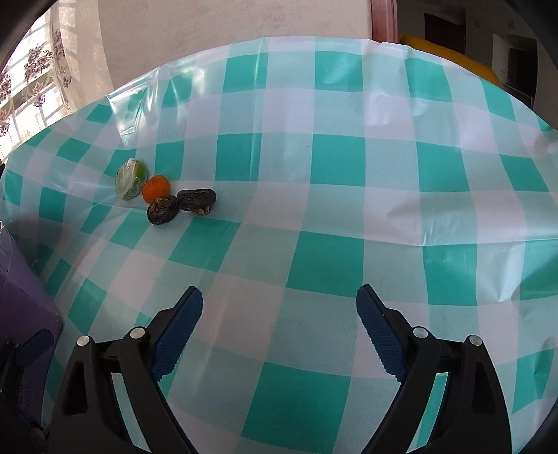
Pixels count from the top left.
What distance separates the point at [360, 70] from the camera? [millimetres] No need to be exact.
183 millimeters.
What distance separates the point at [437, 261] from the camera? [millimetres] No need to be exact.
150 millimeters.
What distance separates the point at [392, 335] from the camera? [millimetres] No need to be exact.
69 millimeters.
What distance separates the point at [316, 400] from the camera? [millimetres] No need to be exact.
100 millimeters.
